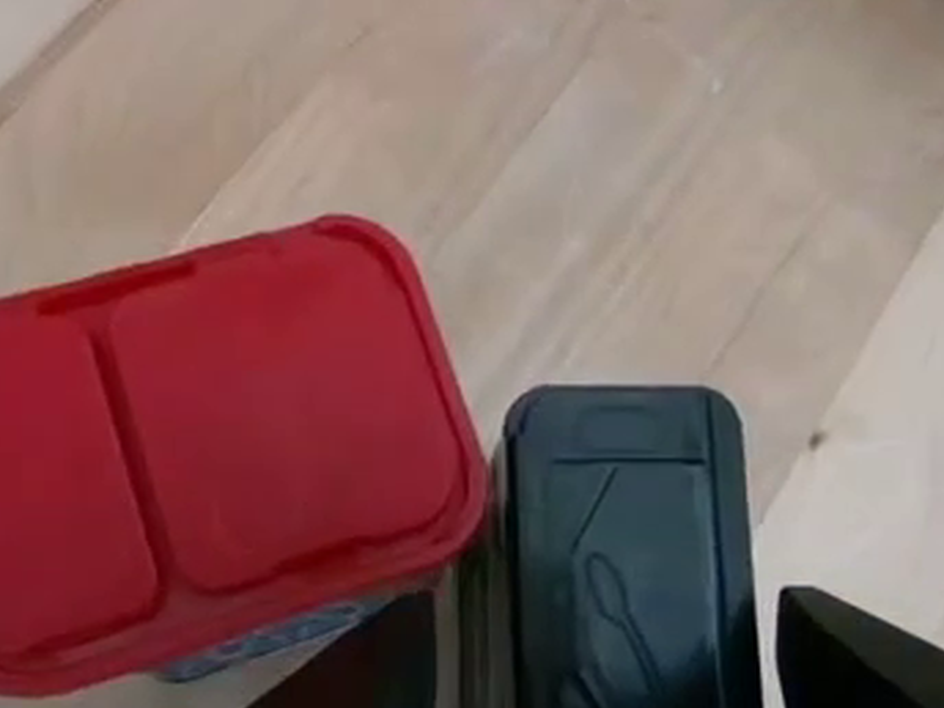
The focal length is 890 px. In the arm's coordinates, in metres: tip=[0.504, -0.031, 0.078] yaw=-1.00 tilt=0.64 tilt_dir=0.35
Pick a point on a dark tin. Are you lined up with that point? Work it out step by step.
Dark tin: at (616, 613)
Spot straight below the gripper: (594, 625)
Gap right in the picture ≈ 0.002 m
Gap up in the picture ≈ 0.001 m
Picture right, in the arm's axes = (cos(yaw), sin(yaw)) = (cos(-1.00), sin(-1.00)) = (0.540, -0.841)
Picture up, in the arm's axes = (-sin(yaw), cos(yaw)) = (0.841, 0.540)
Move = gap right × picture right + gap up × picture up = 0.002 × (0.540, -0.841) + 0.001 × (0.841, 0.540) = (0.002, -0.001) m
Target = tip + move = (0.504, -0.031) + (0.002, -0.001) = (0.506, -0.032) m
Distance to move = √(0.002² + (-0.001)²) = 0.002 m
Lined up (within 0.02 m)? 0.002 < 0.02, so yes
